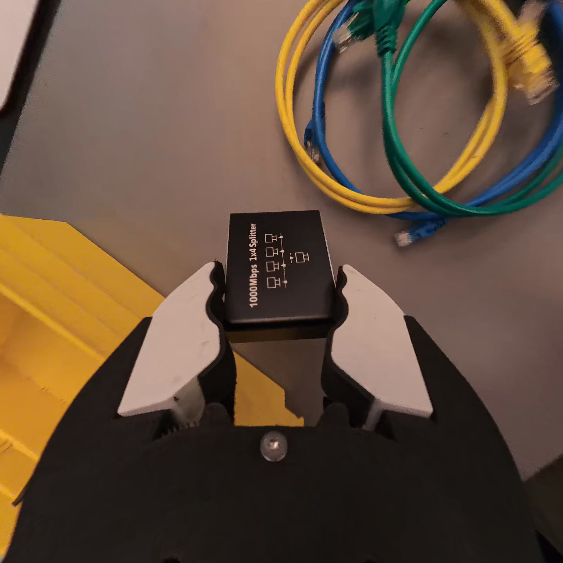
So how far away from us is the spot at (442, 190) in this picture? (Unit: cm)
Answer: 16 cm.
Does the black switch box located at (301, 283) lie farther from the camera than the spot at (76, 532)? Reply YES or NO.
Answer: YES.
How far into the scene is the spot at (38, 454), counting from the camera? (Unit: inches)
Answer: 9 in.
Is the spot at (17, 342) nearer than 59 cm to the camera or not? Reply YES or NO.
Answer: YES.
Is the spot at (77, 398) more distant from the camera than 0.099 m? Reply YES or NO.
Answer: NO.
